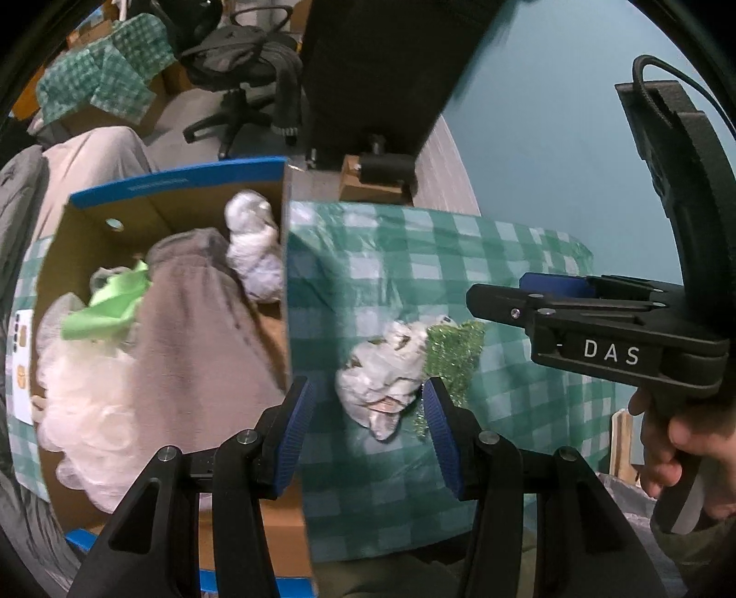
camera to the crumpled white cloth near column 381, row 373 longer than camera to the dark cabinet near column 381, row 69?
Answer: no
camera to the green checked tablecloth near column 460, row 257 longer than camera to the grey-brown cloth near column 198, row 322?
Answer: yes
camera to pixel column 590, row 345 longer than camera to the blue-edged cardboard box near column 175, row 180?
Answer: no
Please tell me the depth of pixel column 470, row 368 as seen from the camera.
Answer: approximately 24.9cm
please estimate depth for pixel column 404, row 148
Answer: approximately 101.1cm
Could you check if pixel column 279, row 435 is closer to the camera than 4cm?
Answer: no
